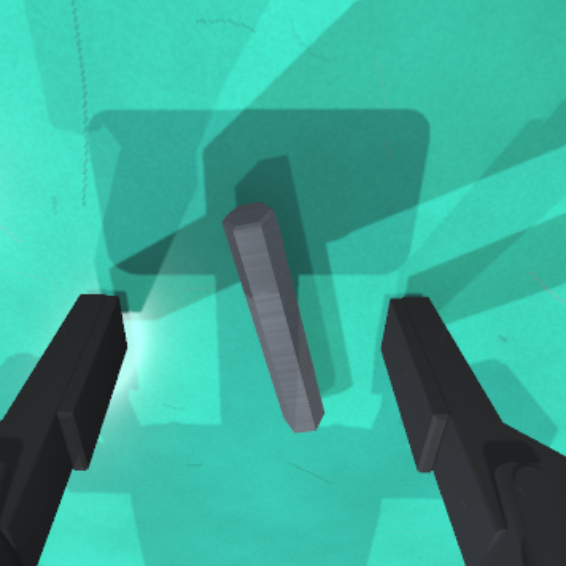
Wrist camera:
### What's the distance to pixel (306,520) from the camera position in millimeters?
approximately 146 millimeters

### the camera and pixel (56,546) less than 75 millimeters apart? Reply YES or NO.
NO

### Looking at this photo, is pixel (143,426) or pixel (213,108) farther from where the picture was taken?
pixel (143,426)

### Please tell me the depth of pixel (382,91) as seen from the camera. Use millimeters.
approximately 71 millimeters

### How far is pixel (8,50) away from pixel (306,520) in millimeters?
approximately 137 millimeters

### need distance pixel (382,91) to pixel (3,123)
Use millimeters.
approximately 60 millimeters

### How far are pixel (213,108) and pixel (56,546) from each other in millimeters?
approximately 146 millimeters

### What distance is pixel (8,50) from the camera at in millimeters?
approximately 65 millimeters

